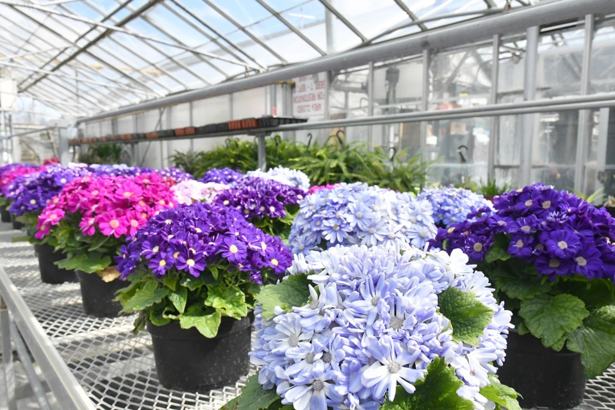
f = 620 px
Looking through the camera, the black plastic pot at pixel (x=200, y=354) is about 94.2 centimeters away.
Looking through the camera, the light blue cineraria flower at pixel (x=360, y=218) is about 98.9 centimeters away.
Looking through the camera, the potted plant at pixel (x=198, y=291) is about 95.3 centimeters away.
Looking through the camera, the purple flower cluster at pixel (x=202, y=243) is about 93.7 centimeters away.
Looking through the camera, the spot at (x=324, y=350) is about 60.7 centimeters away.
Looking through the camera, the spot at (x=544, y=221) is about 83.4 centimeters away.
